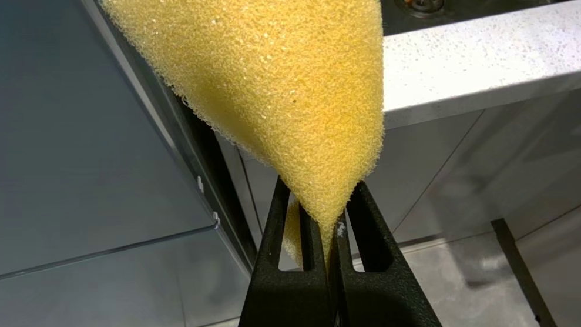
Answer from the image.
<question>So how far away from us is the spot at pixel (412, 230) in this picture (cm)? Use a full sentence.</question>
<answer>The camera sees the spot at pixel (412, 230) at a depth of 93.5 cm.</answer>
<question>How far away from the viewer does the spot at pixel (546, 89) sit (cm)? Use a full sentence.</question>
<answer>The picture puts the spot at pixel (546, 89) at a depth of 43.4 cm.</answer>
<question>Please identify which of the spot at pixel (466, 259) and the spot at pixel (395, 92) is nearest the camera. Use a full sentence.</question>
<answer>Out of the spot at pixel (466, 259) and the spot at pixel (395, 92), closest to the camera is the spot at pixel (395, 92).</answer>
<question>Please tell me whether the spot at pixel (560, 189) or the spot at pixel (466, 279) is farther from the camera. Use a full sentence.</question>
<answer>Between the spot at pixel (560, 189) and the spot at pixel (466, 279), the object deeper in the scene is the spot at pixel (466, 279).</answer>
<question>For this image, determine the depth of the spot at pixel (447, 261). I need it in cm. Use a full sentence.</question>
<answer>The distance from the camera to the spot at pixel (447, 261) is 114.8 cm.</answer>
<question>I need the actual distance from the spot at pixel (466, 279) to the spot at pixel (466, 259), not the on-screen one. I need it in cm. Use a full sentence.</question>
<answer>Between the spot at pixel (466, 279) and the spot at pixel (466, 259), the distance is 6.0 cm.</answer>
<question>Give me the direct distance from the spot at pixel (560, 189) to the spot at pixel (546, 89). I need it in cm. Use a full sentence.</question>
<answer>The 3D distance between the spot at pixel (560, 189) and the spot at pixel (546, 89) comes to 52.7 cm.</answer>
